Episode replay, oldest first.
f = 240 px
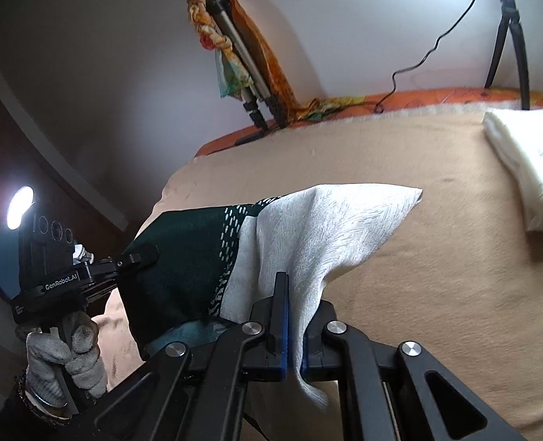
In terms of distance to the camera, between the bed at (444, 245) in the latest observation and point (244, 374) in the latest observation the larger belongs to the bed at (444, 245) in the latest observation.
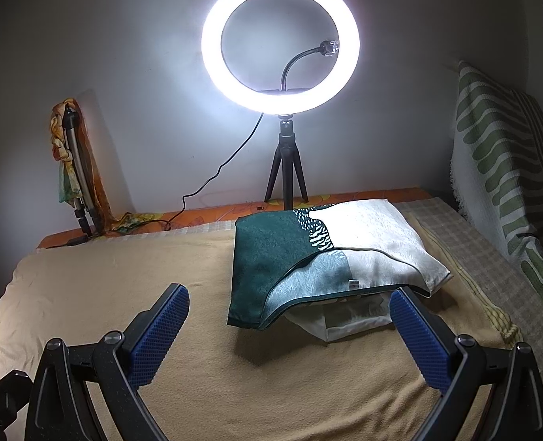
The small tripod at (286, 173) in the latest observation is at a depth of 48.1 centimetres.
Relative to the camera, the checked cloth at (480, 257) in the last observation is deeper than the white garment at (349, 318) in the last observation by 7.8 centimetres.
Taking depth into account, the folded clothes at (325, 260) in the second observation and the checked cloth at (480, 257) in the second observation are 36.0 centimetres apart.
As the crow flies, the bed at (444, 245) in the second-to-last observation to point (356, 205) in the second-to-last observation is 10.0 centimetres.
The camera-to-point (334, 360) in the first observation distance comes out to 6.5 centimetres.
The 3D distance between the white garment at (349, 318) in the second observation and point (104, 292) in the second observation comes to 40.0 centimetres.
